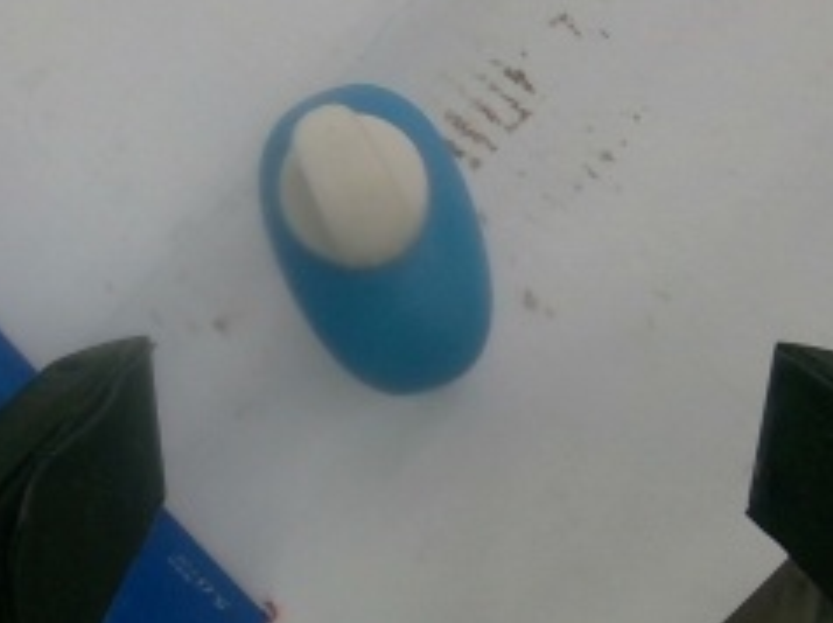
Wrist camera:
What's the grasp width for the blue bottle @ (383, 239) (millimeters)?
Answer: The blue bottle @ (383, 239) has a width of 49 mm.
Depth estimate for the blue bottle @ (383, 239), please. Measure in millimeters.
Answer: From the viewpoint of this photo, the blue bottle @ (383, 239) is 167 mm away.
